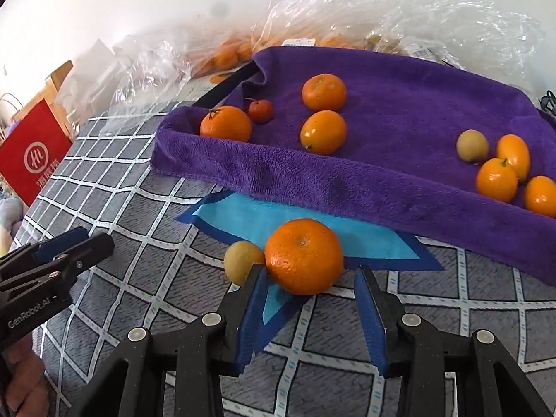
Measure the width of the orange at 303,252 from the image. Report lengths in m. Answer: Approx. 0.04 m
How far off is the orange at 303,252 from the purple towel at 398,173 in m? Answer: Approx. 0.06 m
